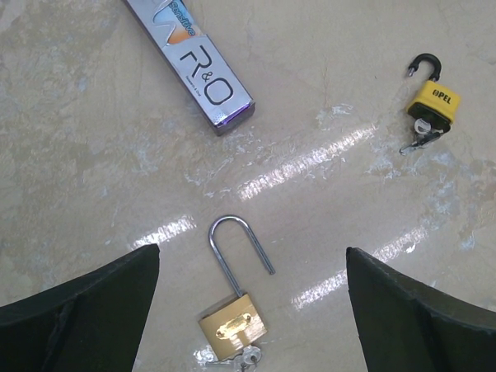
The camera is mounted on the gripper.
Input: Distance the end effector must still advance to draw level with the brass padlock at (233,327), in centimeters?
Output: 4 cm
Input: Looking at the image, how far left or right of the fingertips is the brass padlock at (233,327), in centimeters?
Output: 3 cm left
